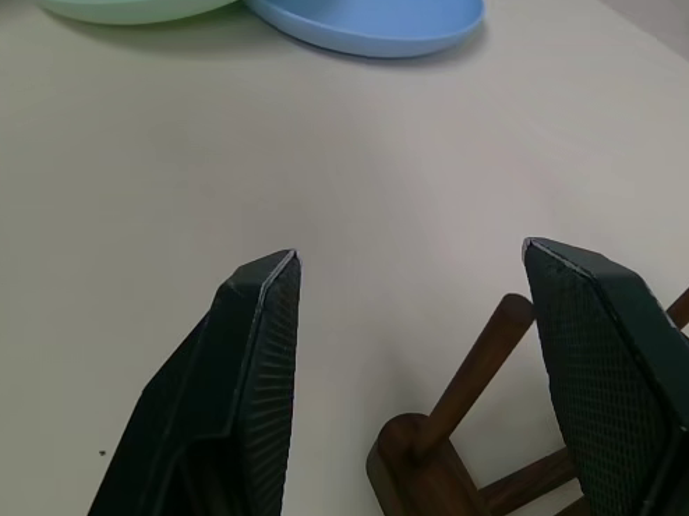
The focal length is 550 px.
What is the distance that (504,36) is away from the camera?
15.70 inches

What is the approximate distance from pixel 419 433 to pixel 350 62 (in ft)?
0.813

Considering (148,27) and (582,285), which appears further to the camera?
(148,27)

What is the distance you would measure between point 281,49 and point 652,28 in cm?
35.0

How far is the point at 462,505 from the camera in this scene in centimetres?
15.6

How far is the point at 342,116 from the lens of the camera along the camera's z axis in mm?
298

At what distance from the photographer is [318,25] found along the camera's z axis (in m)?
0.320

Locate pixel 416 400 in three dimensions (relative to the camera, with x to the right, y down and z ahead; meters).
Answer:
(0.025, 0.049, 0.192)

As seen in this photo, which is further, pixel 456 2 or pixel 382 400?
pixel 456 2

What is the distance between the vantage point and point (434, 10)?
0.383 metres

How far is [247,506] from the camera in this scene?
67 mm

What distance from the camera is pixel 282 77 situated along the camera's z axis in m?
0.312

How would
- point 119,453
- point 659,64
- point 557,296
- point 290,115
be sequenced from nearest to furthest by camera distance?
point 119,453, point 557,296, point 290,115, point 659,64

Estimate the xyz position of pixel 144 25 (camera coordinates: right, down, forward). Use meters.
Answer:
(-0.115, -0.134, 0.316)

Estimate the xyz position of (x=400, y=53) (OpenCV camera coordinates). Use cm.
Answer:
(3.6, -12.9, 34.2)

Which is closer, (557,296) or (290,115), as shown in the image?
(557,296)

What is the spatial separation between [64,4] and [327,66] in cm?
14.4

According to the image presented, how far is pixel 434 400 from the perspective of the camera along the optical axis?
0.633ft

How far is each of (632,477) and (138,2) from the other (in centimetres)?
31.0

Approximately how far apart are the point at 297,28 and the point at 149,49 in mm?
86

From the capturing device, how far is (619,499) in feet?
0.224

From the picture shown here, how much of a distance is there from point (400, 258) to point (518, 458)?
90mm

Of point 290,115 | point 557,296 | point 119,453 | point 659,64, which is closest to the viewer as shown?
point 119,453
